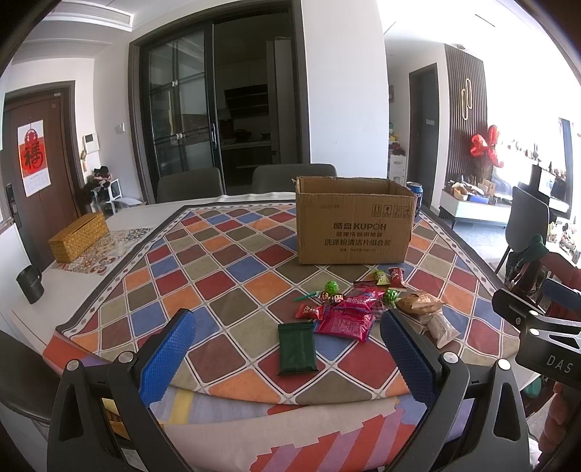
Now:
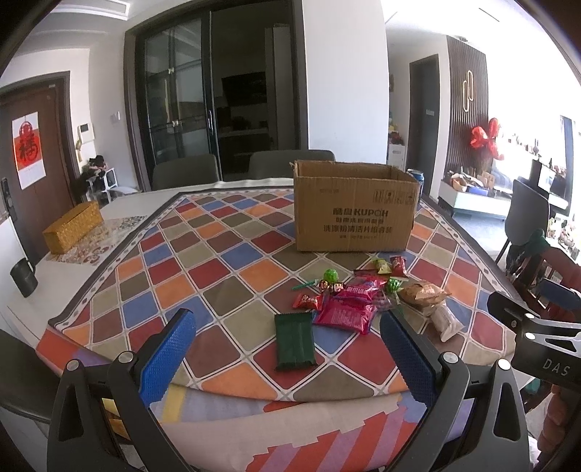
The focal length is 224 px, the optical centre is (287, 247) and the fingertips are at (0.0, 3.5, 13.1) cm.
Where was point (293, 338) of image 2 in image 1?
[296, 345]
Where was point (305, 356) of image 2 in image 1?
[306, 362]
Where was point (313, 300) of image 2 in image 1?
[315, 310]
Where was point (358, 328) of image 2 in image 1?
[357, 336]
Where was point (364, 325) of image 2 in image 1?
[363, 333]
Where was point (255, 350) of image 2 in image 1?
[259, 358]
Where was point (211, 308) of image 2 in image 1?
[218, 317]
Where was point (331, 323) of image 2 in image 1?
[331, 332]
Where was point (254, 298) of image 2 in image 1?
[259, 309]
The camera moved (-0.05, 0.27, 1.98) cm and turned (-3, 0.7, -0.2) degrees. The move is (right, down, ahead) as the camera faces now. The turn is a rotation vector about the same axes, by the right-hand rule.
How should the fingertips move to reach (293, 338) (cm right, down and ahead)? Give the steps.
Same point in image 1: (296, 345)
Lens distortion: small
Corrected for the turn = (296, 345) rotated by (3, -0.7, 0.2) degrees = (293, 331)
Disparity in y = 331 - 338 = -7 px, too small to triangulate
Depth: about 27.0 cm
Right of the camera: about 0.8 cm
Down from the camera: about 11.7 cm
Offset = (right, down, depth) - fingertips = (0.8, 11.7, 27.0) - (0.0, 3.5, 13.1) = (0.8, 8.2, 13.9) cm
Between the fingers? no
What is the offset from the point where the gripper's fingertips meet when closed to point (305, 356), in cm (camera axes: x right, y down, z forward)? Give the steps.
Same point in image 1: (306, 362)
Lens distortion: too large to triangulate
Depth: about 24.5 cm
Right of the camera: about 2.1 cm
Down from the camera: about 13.1 cm
Offset = (right, down, depth) - fingertips = (2.1, 13.1, 24.5) - (0.0, 3.5, 13.1) = (2.1, 9.6, 11.4) cm
Between the fingers? no
